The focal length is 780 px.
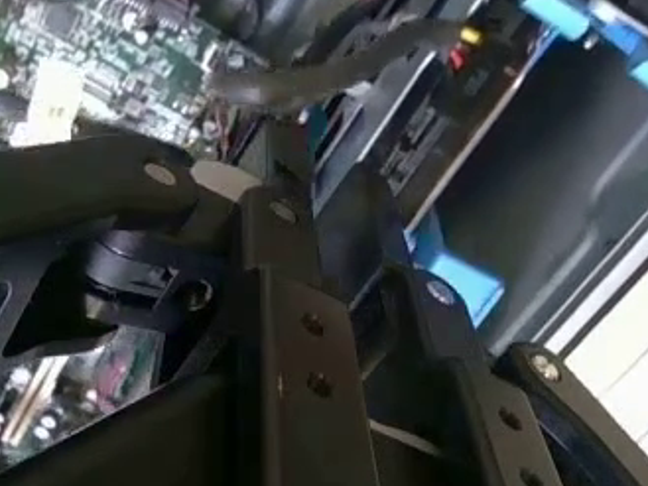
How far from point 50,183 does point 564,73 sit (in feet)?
0.78

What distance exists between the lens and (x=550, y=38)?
20.0 cm

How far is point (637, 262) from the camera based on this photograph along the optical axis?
0.665 ft

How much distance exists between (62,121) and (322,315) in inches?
5.60

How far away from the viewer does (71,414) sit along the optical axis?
408 millimetres

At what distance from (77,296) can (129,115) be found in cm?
24.8

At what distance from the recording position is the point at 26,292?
9.1 cm

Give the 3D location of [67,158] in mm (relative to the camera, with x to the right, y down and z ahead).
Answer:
(-33, -11, 99)

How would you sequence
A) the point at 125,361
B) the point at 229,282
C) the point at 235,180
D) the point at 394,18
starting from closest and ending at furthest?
the point at 229,282 → the point at 235,180 → the point at 394,18 → the point at 125,361

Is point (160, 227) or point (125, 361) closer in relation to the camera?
point (160, 227)

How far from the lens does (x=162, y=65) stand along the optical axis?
0.33 meters

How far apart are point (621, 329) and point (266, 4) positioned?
0.25m

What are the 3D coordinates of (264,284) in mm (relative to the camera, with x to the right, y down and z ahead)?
(-7, 5, 94)

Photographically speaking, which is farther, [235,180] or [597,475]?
[235,180]

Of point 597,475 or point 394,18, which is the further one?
point 394,18

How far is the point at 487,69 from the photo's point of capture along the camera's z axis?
0.18 metres

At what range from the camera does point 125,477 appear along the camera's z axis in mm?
70

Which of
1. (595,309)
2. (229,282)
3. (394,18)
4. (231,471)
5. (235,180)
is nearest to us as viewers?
(231,471)

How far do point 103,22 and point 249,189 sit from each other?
22.9 centimetres

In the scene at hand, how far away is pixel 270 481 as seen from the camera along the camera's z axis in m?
0.07

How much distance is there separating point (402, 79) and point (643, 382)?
11.39 inches

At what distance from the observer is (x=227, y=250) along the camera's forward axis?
110 mm

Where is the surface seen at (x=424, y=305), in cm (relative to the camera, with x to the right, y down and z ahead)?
(1.5, 0.9, 11.6)
